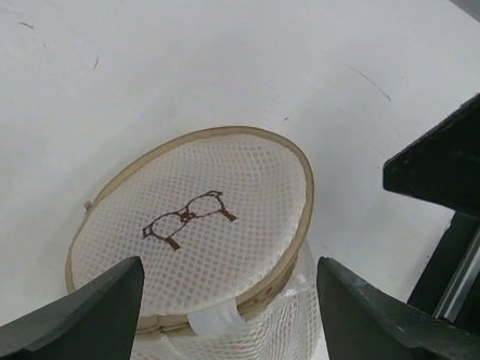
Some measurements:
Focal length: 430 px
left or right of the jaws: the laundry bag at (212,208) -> left
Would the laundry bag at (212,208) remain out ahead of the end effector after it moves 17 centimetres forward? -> no
